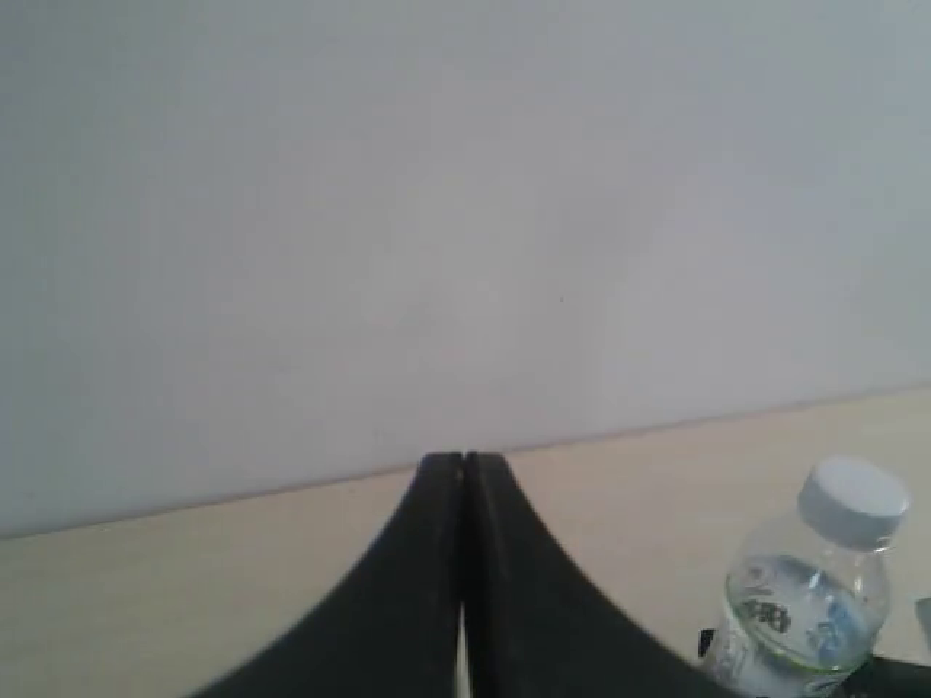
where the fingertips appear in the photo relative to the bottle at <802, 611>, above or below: Above.
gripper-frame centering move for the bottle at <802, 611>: 15.5 centimetres right; 17.2 centimetres down.
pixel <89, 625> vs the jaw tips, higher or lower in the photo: Lower.
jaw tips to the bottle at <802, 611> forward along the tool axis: 16.4 centimetres.
